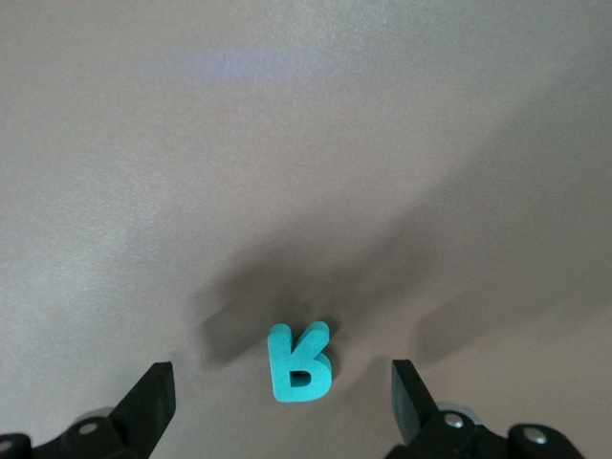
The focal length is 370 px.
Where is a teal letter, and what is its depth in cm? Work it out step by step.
Pixel: (300, 368)
Endpoints: (270, 363), (329, 360)
Size in the image = √((329 − 270)² + (363 − 360)²) = 59 px
Physical size ≈ 2.4 cm
Distance = focal length × physical size ÷ size in the image = 370 × 2.4 ÷ 59 = 15.1 cm
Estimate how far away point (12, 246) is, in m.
0.153
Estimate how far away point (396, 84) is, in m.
0.134
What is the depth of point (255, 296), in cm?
15.6
